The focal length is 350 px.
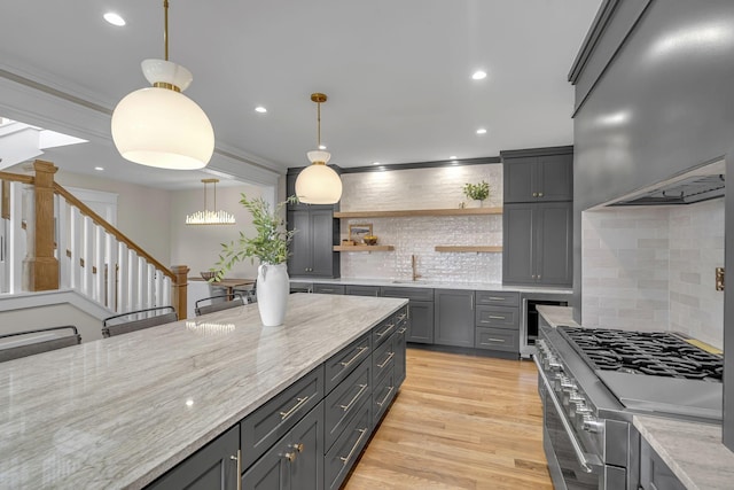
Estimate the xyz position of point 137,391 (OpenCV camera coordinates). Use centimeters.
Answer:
(-78, 50, 118)

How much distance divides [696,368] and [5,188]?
4.41m

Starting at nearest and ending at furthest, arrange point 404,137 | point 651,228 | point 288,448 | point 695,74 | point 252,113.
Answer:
1. point 695,74
2. point 288,448
3. point 651,228
4. point 252,113
5. point 404,137

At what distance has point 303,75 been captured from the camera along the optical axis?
8.57 ft

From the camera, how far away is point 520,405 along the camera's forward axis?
121 inches

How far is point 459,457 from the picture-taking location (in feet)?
7.61

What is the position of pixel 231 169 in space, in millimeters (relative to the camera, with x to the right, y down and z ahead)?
(-1794, -999, 4586)

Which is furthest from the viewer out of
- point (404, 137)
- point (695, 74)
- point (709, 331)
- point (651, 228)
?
point (404, 137)

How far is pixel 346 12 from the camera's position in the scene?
1.89 metres

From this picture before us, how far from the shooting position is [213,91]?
2.88 metres

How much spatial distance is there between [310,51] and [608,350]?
2444mm

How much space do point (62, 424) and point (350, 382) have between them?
4.25 feet

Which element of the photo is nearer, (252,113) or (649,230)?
(649,230)

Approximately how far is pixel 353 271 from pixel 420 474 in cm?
384

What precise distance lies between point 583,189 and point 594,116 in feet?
1.63

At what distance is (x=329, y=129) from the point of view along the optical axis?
3.82 meters

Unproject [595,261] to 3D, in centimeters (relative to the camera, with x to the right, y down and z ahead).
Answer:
(153, 11, 232)

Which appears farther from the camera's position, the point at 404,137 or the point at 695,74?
the point at 404,137

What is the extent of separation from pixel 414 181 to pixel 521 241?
5.97ft

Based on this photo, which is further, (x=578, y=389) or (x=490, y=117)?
(x=490, y=117)

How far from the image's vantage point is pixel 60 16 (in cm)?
193

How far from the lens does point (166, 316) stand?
7.89ft

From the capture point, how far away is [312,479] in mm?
1522
